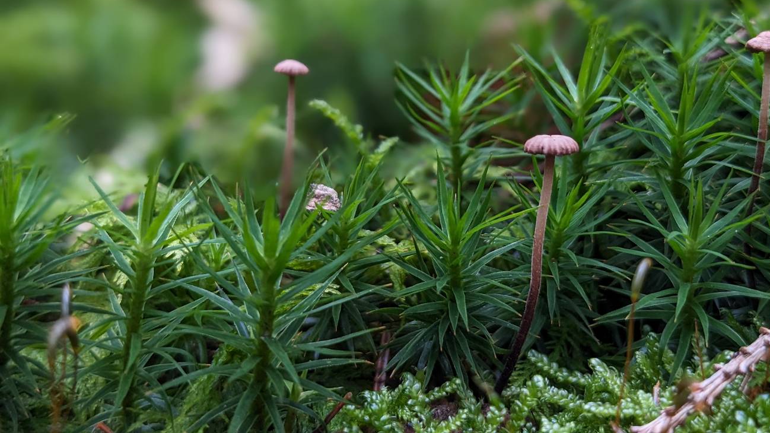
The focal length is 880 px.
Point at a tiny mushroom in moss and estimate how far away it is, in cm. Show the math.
Pixel: (539, 235)
Endpoints: (500, 391), (557, 134)
Size in the image = √((557 - 500)² + (391 - 134)²) = 263 px
True size ≈ 5.0 cm
Depth = focal length × true size / size in the image = 880 × 5.0 / 263 = 16.7 cm
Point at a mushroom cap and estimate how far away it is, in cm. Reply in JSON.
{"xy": [551, 145], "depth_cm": 16.2}
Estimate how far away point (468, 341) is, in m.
0.176
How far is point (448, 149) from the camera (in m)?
0.219
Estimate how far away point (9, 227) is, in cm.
16.3
